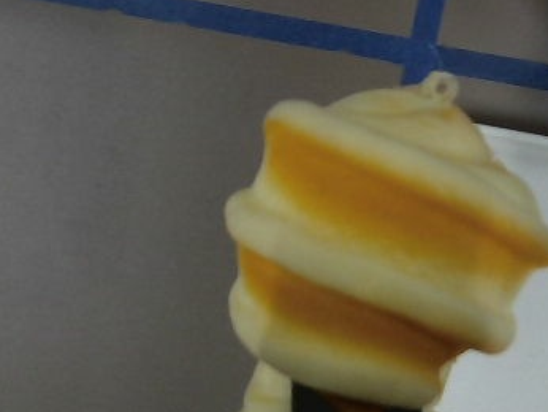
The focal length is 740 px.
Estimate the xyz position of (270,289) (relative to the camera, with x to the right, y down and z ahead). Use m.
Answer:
(-0.001, 0.015, 0.139)

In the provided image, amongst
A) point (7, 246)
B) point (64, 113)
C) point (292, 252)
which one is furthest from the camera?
point (7, 246)

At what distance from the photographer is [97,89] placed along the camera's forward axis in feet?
0.929

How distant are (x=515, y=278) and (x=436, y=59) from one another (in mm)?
147

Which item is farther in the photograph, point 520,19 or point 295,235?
point 520,19

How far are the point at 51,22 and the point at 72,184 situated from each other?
0.064m

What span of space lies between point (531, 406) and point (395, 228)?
21.2 cm

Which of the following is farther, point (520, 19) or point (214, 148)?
point (214, 148)

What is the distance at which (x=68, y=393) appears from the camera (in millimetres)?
329

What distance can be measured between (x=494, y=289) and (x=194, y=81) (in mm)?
170

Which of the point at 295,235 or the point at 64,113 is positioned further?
the point at 64,113

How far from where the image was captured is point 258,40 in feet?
0.897

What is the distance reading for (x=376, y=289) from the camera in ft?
0.445

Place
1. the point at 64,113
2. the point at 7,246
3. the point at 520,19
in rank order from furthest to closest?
1. the point at 7,246
2. the point at 64,113
3. the point at 520,19

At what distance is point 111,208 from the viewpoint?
0.982ft

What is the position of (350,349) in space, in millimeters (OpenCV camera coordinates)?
(14, 26, 138)

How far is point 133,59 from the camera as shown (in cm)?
27.8

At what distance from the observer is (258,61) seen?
0.906 feet

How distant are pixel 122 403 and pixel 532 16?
0.232 metres

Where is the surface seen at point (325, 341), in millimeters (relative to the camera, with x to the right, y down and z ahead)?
(9, 25, 138)

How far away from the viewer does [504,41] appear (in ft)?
0.882

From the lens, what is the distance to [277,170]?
0.461 feet

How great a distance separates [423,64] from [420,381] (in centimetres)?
16.2
